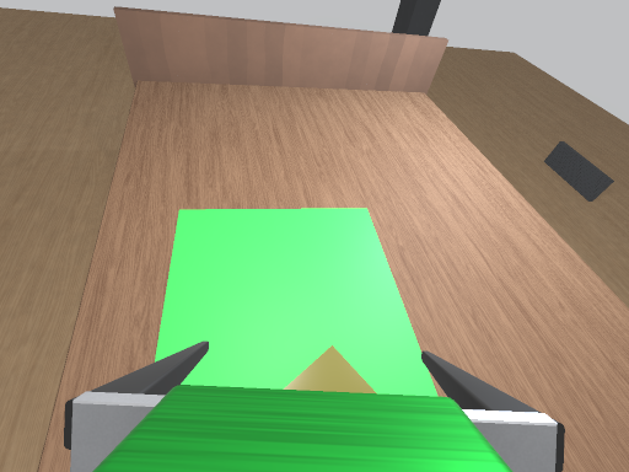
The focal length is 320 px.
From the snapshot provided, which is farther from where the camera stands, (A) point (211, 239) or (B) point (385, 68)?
(B) point (385, 68)

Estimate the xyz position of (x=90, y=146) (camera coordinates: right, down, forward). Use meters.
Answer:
(-1.457, -0.579, 2.062)

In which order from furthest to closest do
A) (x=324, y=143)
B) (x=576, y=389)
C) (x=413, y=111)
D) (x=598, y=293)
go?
1. (x=413, y=111)
2. (x=324, y=143)
3. (x=598, y=293)
4. (x=576, y=389)

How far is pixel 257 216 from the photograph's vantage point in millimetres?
583

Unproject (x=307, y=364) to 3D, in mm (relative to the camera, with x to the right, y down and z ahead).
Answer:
(-9, 170, 420)

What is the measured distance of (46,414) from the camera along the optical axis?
1101mm

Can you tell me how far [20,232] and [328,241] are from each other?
1.780 metres

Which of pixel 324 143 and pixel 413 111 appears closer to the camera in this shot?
pixel 324 143

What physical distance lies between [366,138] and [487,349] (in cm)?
56.4

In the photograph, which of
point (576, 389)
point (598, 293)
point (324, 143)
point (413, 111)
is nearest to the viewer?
point (576, 389)

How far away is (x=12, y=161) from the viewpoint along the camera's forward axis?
73.78 inches

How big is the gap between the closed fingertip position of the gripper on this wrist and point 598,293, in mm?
672

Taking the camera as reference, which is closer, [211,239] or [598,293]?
[211,239]

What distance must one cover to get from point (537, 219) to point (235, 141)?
0.700 m

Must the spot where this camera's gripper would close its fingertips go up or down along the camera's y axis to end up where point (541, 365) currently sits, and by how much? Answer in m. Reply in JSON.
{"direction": "down", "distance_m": 0.133}

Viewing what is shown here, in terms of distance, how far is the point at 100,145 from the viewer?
2.084m

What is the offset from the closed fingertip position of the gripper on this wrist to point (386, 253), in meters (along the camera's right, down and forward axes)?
(0.129, -0.027, 0.407)

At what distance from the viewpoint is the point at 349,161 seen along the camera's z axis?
0.744m

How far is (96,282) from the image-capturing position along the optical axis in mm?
454

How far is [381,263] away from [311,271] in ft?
0.414

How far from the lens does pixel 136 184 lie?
593mm

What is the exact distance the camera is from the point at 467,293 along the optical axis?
1.765ft

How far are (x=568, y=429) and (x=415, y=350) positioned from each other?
0.210m

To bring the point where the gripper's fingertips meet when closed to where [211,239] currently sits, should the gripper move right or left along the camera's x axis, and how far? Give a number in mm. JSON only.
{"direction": "left", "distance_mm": 173}

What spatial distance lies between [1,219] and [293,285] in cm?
190.3

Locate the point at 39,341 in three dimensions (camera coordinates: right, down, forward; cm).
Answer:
(-108.5, 41.5, 125.3)

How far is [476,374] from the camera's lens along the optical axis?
44.6 cm
